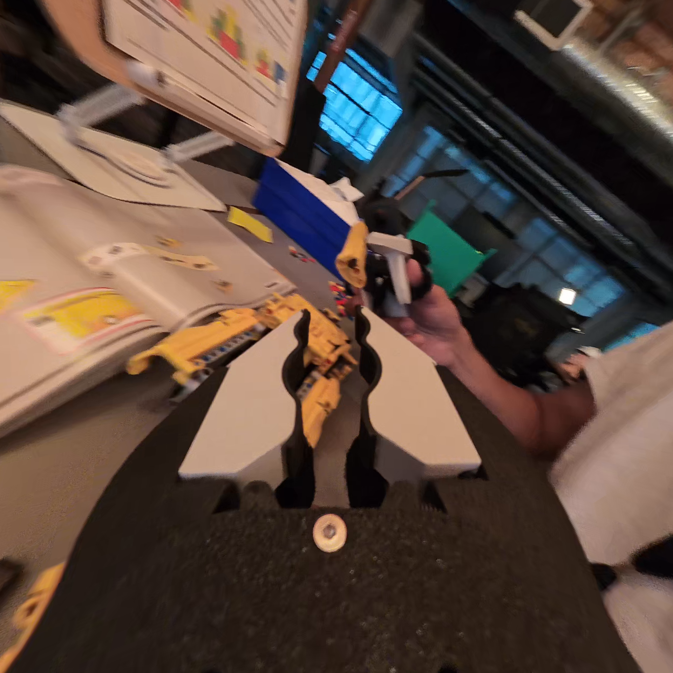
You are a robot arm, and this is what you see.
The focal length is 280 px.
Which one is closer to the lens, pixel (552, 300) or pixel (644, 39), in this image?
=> pixel (552, 300)
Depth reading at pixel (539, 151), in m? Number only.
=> 4.38
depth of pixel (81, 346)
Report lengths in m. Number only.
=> 0.15
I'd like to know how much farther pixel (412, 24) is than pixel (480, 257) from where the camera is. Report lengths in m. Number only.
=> 2.85
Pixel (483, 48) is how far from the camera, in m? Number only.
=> 3.93
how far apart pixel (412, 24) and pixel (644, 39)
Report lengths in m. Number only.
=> 2.99
